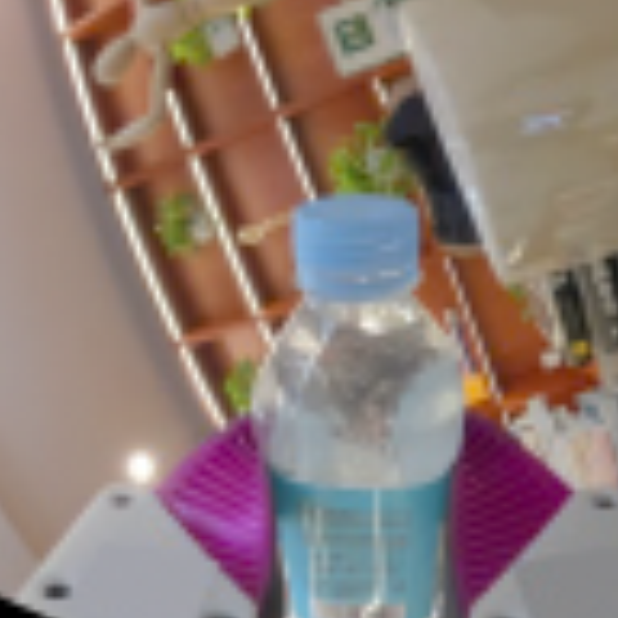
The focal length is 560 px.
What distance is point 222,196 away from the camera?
2.580 metres

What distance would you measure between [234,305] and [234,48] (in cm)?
121.7

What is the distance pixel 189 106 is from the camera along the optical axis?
2.463m

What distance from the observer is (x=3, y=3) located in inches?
86.06

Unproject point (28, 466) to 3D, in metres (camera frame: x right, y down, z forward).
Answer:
(-1.007, 0.621, 1.798)

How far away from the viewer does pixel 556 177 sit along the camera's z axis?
0.101m

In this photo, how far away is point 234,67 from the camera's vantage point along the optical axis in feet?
7.760

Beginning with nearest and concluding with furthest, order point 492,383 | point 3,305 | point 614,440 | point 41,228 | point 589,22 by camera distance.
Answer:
point 589,22, point 614,440, point 3,305, point 41,228, point 492,383

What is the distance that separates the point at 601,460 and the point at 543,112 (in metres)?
0.332

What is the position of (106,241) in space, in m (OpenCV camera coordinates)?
(-1.003, -0.295, 2.641)

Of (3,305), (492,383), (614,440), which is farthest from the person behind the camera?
(492,383)

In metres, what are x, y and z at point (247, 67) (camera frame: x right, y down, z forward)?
(-0.292, -1.068, 2.354)

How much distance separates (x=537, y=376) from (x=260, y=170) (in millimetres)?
1662

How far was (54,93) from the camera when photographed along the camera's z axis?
8.186 ft

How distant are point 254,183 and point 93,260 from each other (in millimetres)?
848

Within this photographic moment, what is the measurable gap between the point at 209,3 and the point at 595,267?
0.344 metres

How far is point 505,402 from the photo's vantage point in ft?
8.631

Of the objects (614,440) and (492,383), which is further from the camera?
(492,383)

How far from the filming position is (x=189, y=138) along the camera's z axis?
8.116 feet

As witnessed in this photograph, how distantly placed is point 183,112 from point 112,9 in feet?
2.096

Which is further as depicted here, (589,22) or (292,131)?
(292,131)

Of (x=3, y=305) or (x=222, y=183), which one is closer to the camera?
(x=3, y=305)

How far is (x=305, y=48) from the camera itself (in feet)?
7.446
